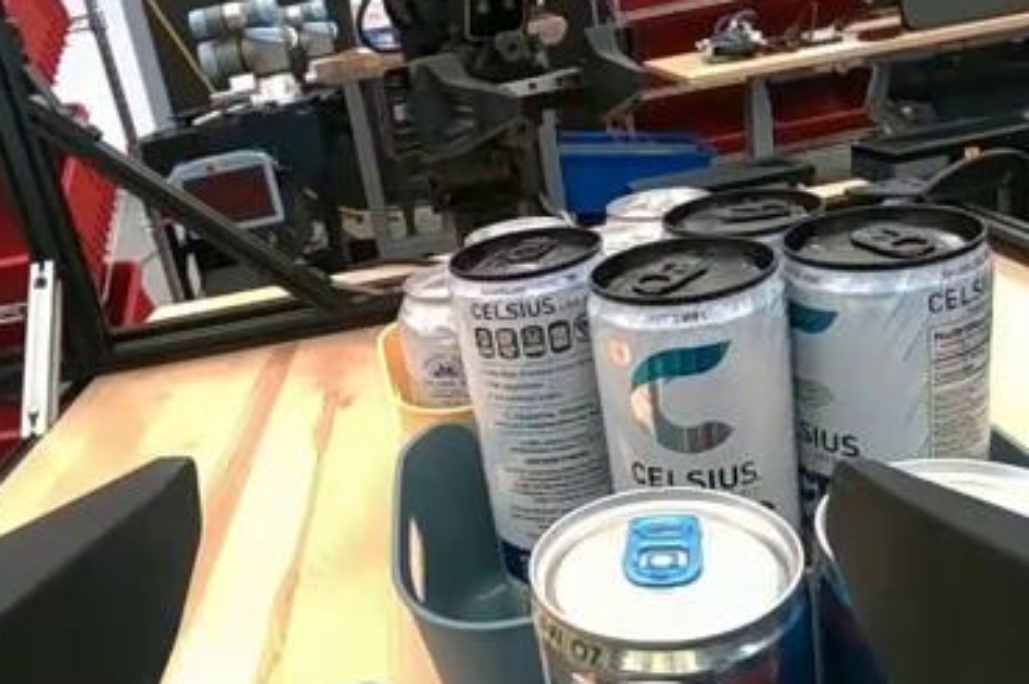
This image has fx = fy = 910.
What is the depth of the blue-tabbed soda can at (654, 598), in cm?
16.7
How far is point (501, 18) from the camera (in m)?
0.577
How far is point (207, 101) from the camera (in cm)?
307.5
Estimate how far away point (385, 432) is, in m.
0.575
